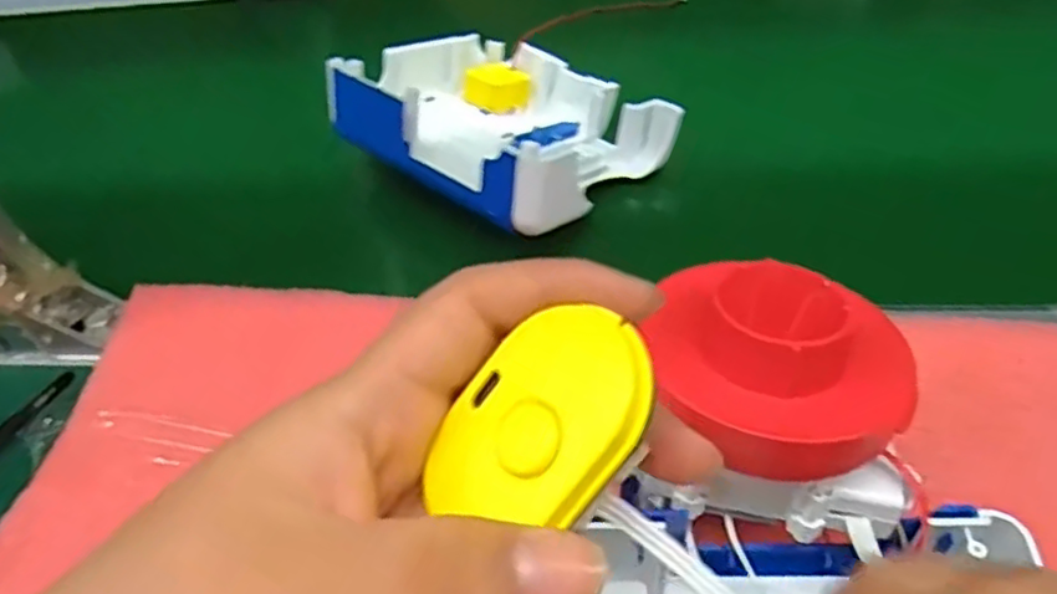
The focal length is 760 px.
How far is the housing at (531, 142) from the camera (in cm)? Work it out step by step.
Edges: (333, 58), (626, 178)
True size ≈ 19.8 cm
Size in pixels = √((626 − 333)² + (178 − 58)²) = 317 px
Depth = focal length × true size ÷ size in pixels = 760 × 19.8 ÷ 317 = 47.5 cm
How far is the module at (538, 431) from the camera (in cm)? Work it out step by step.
Edges: (601, 306), (450, 515)
True size ≈ 5.0 cm
Size in pixels = √((601 − 450)² + (515 − 306)²) = 258 px
Depth = focal length × true size ÷ size in pixels = 760 × 5.0 ÷ 258 = 14.7 cm
